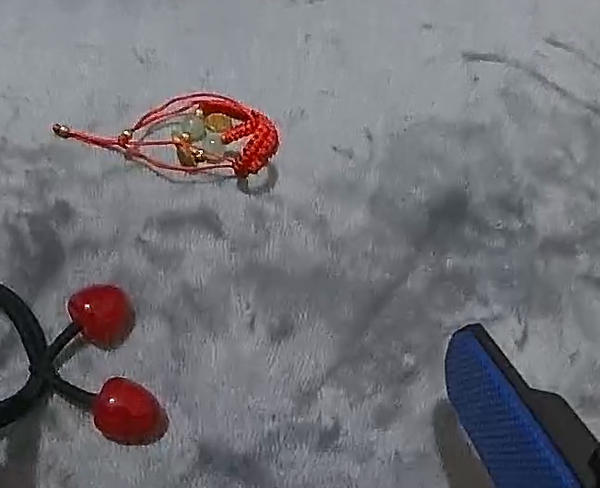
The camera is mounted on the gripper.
What is the depth value of the surface at (192, 201)?
A: 305 millimetres
B: 176 millimetres
Answer: B
what is distance of the surface at (155, 105) to the camera
A: 199 millimetres
B: 371 millimetres
C: 107 millimetres
D: 692 millimetres
Answer: A
What depth does the camera see the surface at (152, 469) at?
A: 124 millimetres
B: 62 millimetres
Answer: A
How far off is the surface at (563, 136) from whoever took this picture?
A: 212 millimetres
B: 125 millimetres
C: 73 millimetres
Answer: A
How far away from the viewer does the surface at (83, 389) sit?
A: 87 millimetres
B: 132 millimetres
Answer: B
Could you work out the distance between the surface at (155, 105) and the surface at (563, 136)?
A: 41 millimetres
B: 162 millimetres
C: 65 millimetres
D: 103 millimetres
Answer: B
